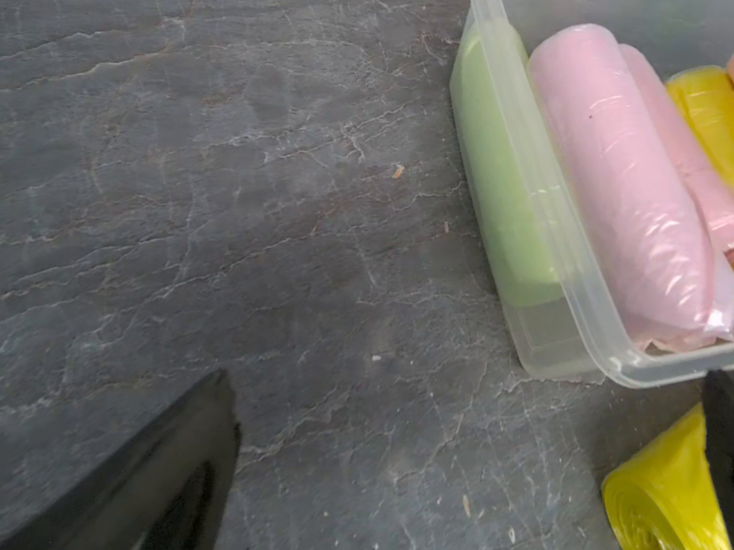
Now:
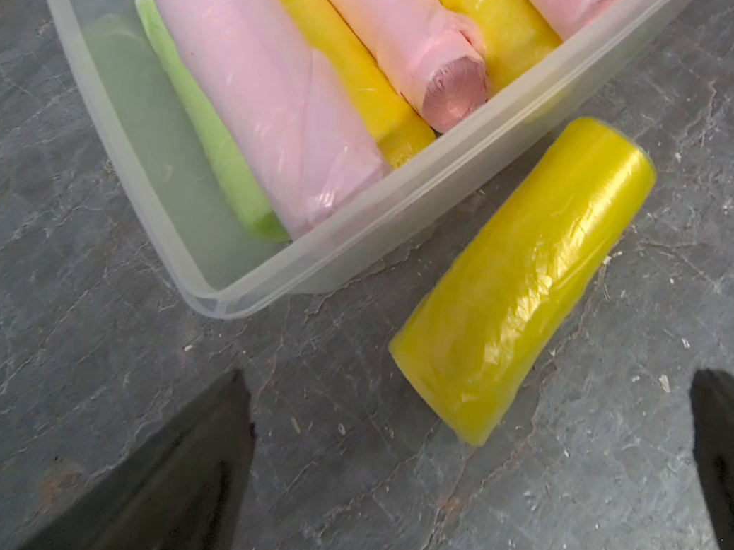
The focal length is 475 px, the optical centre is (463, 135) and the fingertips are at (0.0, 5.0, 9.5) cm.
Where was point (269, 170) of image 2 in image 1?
[657, 260]
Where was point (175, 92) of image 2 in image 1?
[469, 113]
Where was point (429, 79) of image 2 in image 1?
[725, 247]
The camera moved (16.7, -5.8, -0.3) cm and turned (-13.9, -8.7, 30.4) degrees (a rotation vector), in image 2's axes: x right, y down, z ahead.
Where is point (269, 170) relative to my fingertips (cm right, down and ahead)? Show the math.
Match in image 1: (657, 260)
Lens distortion: small
Without the rotation = (657, 260) rotated by (13.9, 8.7, -30.4) degrees = (752, 10)
Parallax in x = 752 - 269 = 483 px
Pixels from centre = 752 - 463 = 289 px
Depth = (focal length * move right - pixels from centre * move ahead) / parallax = (475 * 16.7 - 289 * (-0.3)) / 483 = (7932.5 - (-86.7)) / 483 = 8019.2 / 483 = 16.6 cm
Right of the camera = (x - centre x) * depth / focal length = (269 - 463) * 16.6 / 475 = -6.8 cm
Down from the camera = (y - centre y) * depth / focal length = (170 - 135) * 16.6 / 475 = 1.2 cm
Offset = (right, down, depth) - fingertips = (-6.8, 1.2, 16.6) - (0.0, 5.0, 9.5) = (-6.8, -3.8, 7.1) cm
Between the fingers? no
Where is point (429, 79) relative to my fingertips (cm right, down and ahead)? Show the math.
Match in image 1: (725, 247)
Lens distortion: small
Without the rotation = (725, 247) rotated by (13.9, 8.7, -30.4) degrees = (821, -44)
Parallax in x = 821 - 429 = 392 px
Pixels from centre = 821 - 463 = 358 px
Depth = (focal length * move right - pixels from centre * move ahead) / parallax = (475 * 16.7 - 358 * (-0.3)) / 392 = (7932.5 - (-107.4)) / 392 = 8039.9 / 392 = 20.5 cm
Right of the camera = (x - centre x) * depth / focal length = (429 - 463) * 20.5 / 475 = -1.5 cm
Down from the camera = (y - centre y) * depth / focal length = (79 - 135) * 20.5 / 475 = -2.4 cm
Offset = (right, down, depth) - fingertips = (-1.5, -2.4, 20.5) - (0.0, 5.0, 9.5) = (-1.5, -7.4, 11.0) cm
Between the fingers? no
